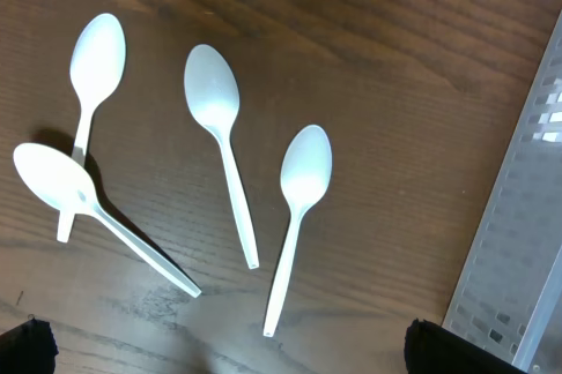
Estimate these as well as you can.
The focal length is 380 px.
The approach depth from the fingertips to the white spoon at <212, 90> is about 20 centimeters.
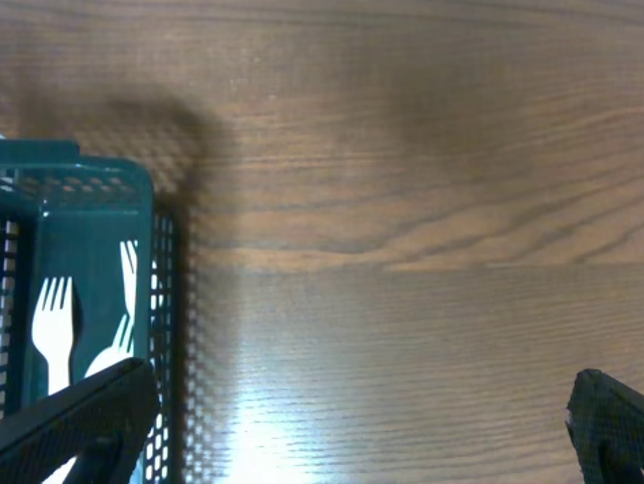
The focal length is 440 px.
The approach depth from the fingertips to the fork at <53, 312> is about 18 centimeters.
